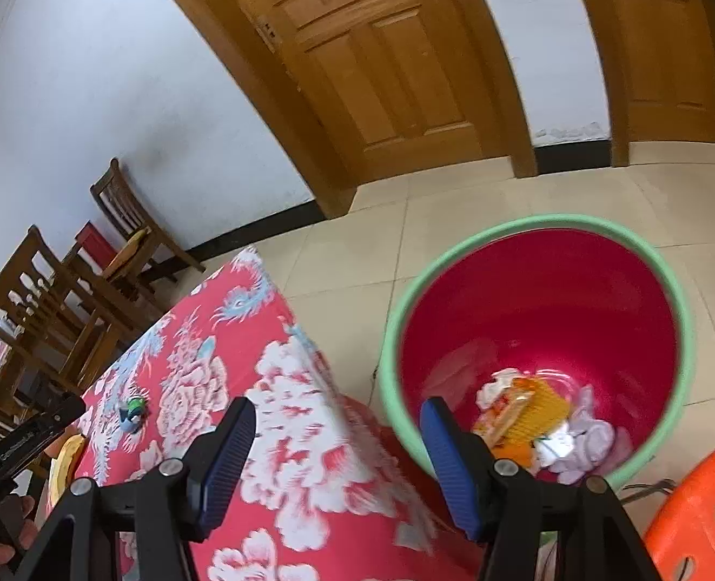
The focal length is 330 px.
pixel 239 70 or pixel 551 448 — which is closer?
pixel 551 448

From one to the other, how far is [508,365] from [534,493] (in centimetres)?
39.0

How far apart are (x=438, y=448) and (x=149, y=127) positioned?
5.923 feet

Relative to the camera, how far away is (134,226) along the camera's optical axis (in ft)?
5.525

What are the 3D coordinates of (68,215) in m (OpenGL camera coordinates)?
(-2.215, 0.656, -1.811)

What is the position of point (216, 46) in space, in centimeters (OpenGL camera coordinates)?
(-52.0, 97.1, -95.1)

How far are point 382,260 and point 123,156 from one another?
1546 mm

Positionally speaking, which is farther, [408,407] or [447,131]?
[447,131]

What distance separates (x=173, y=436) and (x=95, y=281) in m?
1.312

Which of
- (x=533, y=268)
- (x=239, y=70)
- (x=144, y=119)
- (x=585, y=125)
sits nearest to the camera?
(x=533, y=268)

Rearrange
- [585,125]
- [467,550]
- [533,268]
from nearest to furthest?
1. [467,550]
2. [533,268]
3. [585,125]

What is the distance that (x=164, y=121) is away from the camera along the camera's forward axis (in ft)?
4.101

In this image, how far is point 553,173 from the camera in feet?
3.612

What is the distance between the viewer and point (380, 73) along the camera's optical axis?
3.889 ft

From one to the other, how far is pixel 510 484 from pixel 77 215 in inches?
110.95

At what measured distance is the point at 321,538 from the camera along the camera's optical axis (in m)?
0.157

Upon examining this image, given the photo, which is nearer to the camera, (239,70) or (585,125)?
(585,125)

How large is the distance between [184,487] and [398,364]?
0.637 feet

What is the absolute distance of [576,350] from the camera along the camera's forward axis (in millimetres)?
348

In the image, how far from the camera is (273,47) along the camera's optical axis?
3.773 feet

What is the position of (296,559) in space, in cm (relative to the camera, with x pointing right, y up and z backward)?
(-3.5, -16.3, -15.1)

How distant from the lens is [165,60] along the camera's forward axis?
999 mm

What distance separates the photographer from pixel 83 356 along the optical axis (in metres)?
0.946
